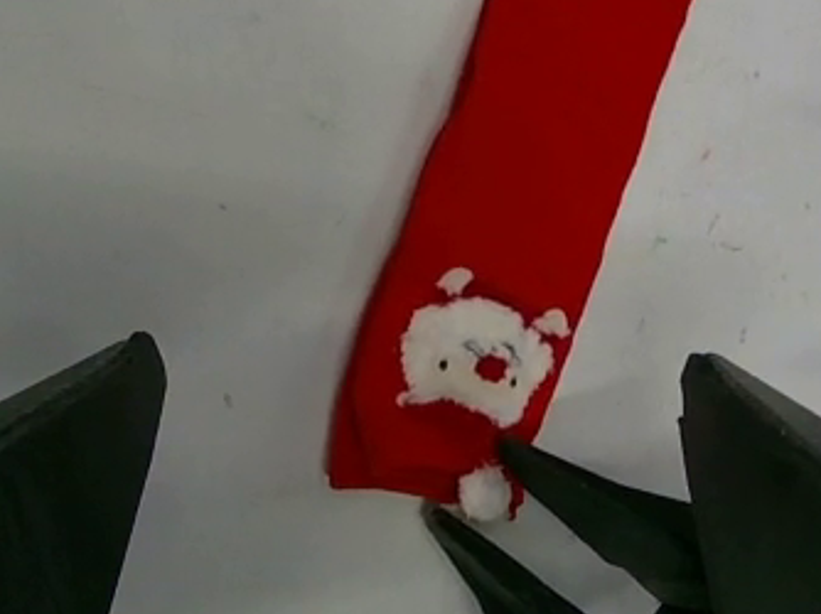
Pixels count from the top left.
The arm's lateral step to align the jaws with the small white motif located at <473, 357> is 1 cm to the right.
